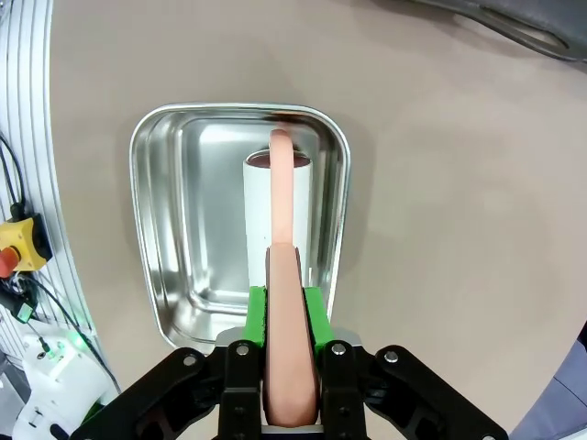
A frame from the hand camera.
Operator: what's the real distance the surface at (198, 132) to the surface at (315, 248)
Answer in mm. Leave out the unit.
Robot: 121
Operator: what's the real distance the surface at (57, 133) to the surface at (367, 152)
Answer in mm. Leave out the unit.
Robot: 257
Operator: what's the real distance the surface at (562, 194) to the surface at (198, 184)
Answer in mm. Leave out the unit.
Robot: 315
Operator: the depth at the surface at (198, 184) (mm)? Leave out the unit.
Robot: 241
